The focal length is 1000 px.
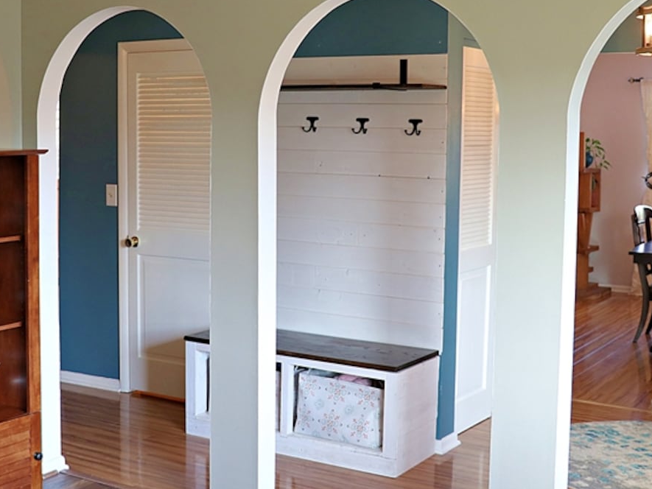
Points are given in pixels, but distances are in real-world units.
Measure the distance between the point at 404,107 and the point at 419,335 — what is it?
1125mm

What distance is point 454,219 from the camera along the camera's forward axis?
4.90 metres

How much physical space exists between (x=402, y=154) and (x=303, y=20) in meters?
1.35

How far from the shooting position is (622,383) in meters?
6.56

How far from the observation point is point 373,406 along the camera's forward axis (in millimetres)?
4713

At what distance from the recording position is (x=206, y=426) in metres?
5.17

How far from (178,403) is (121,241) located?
1.01m

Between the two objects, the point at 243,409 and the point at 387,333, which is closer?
the point at 243,409

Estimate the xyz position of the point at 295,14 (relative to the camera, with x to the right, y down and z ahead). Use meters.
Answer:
(-0.11, -0.86, 3.70)

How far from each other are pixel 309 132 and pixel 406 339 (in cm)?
117

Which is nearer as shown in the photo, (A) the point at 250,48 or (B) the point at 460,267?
(A) the point at 250,48

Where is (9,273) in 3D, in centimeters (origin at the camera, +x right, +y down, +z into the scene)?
(-130, 12, 402)

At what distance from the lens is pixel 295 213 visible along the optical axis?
526 centimetres

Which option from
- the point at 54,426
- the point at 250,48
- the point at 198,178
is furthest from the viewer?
the point at 198,178

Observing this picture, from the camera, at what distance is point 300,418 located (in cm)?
494

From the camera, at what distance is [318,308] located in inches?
206

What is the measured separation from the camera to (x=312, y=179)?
5.19 metres

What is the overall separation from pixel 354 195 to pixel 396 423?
116cm

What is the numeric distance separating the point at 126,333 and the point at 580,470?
2.62m

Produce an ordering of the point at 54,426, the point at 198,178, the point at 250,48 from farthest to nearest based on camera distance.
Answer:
the point at 198,178 > the point at 54,426 > the point at 250,48

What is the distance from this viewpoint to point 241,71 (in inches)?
151

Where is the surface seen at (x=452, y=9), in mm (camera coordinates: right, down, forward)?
(431, -801, 3407)
